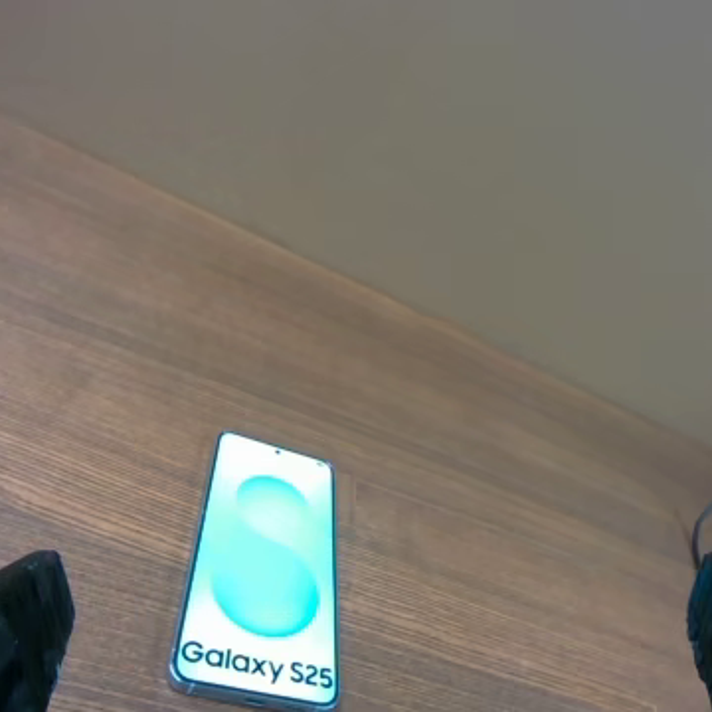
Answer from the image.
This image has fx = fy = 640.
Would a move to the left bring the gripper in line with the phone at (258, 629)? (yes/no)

Yes

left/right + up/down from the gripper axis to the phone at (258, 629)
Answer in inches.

It's 2.1 inches left and 5.9 inches down.

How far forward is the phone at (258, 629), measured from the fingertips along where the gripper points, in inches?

Around 4.7 inches forward.

